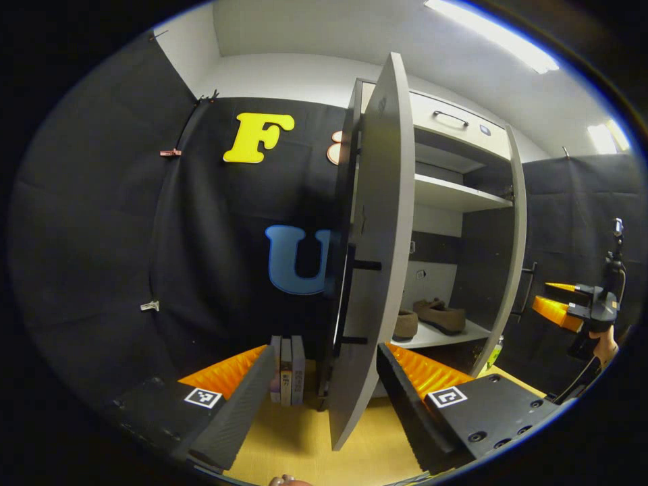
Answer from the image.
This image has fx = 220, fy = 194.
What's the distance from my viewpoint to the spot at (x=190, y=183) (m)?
Approximately 0.810 meters

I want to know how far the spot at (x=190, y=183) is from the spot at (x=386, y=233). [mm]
Approximately 940 millimeters

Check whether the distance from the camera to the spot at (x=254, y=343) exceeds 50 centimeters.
Yep

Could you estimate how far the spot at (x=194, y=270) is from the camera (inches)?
Approximately 32.9 inches

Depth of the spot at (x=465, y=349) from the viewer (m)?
Approximately 0.548 meters

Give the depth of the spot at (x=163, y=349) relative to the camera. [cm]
Approximately 71.0 centimeters

